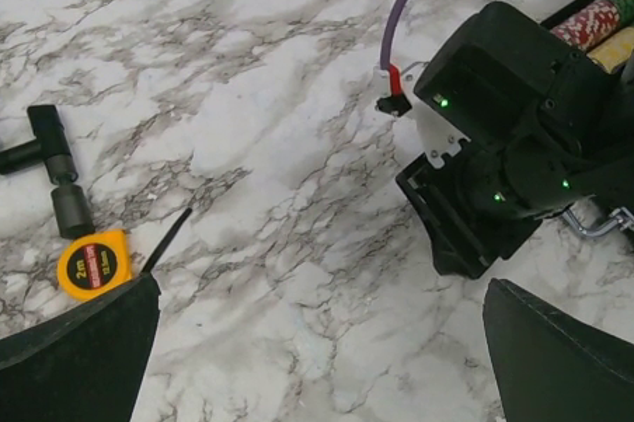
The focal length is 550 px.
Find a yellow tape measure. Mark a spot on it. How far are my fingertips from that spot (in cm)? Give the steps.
Where the fingertips would meet: at (319, 293), depth ≈ 14.9 cm
Yellow tape measure: at (94, 265), depth ≈ 44.7 cm
Forward = object depth - fingertip depth = 44.7 - 14.9 = 29.8 cm
Right of the fingertips ≈ -19.6 cm
Down from the fingertips ≈ 1.5 cm
Total distance = sqrt(forward^2 + right^2 + down^2) = sqrt(29.8^2 + (-19.6)^2 + 1.5^2) = 35.7 cm
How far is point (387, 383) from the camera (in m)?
0.459
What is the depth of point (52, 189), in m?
0.463
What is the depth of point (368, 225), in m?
0.507
